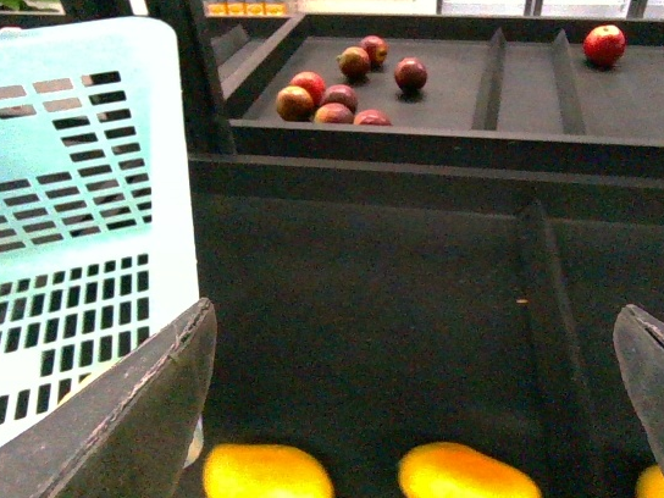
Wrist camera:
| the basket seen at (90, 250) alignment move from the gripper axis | 255 millimeters left, then 170 millimeters down |
